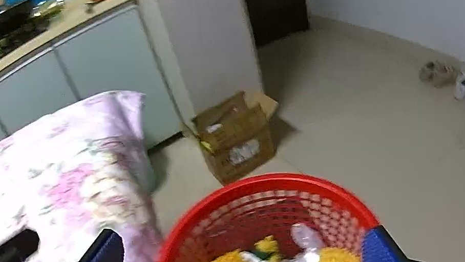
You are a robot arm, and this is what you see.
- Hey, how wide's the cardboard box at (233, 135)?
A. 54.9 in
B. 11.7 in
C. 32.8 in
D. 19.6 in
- B. 11.7 in
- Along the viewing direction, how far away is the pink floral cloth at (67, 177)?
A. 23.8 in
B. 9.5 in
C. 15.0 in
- C. 15.0 in
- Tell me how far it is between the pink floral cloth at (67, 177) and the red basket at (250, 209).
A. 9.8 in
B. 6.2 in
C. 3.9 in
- A. 9.8 in
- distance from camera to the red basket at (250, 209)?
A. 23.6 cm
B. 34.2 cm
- B. 34.2 cm
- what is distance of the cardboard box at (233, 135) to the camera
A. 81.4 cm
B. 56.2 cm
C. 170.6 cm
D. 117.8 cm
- D. 117.8 cm
